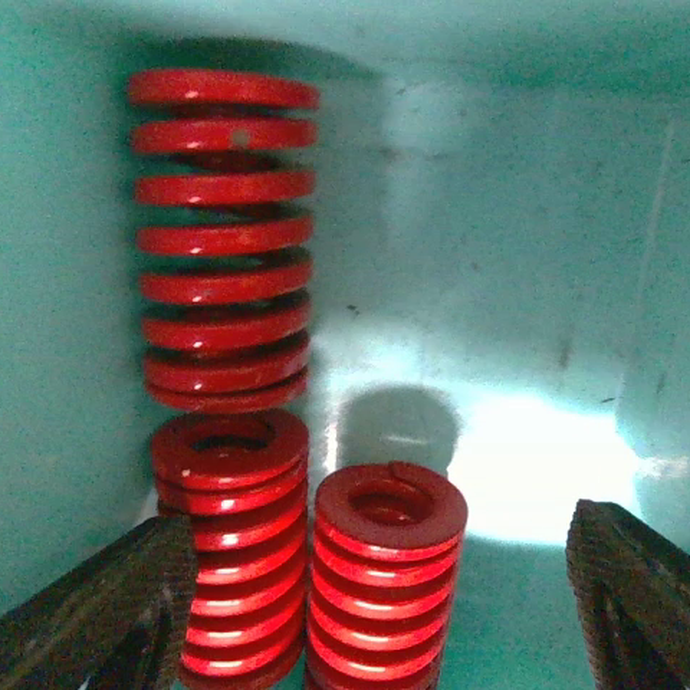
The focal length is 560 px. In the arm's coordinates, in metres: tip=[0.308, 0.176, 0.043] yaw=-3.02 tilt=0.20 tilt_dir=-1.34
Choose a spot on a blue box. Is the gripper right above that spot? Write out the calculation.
Blue box: at (516, 258)
Spot straight below the gripper: (372, 526)
Gap right in the picture ≈ 0.029 m
Gap up in the picture ≈ 0.044 m
Picture right, in the arm's axes = (cos(yaw), sin(yaw)) = (cos(-3.02), sin(-3.02)) = (-0.993, -0.121)
Picture up, in the arm's axes = (-sin(yaw), cos(yaw)) = (0.121, -0.993)
Move = gap right · picture right + gap up · picture up = 0.029 · (-0.993, -0.121) + 0.044 · (0.121, -0.993) = (-0.023, -0.047) m
Target = tip + move = (0.308, 0.176) + (-0.023, -0.047) = (0.285, 0.129) m
Length of the move = √((-0.023)² + (-0.047)²) = 0.052 m
Lined up (within 0.02 m)? 0.052 ≥ 0.02, so no
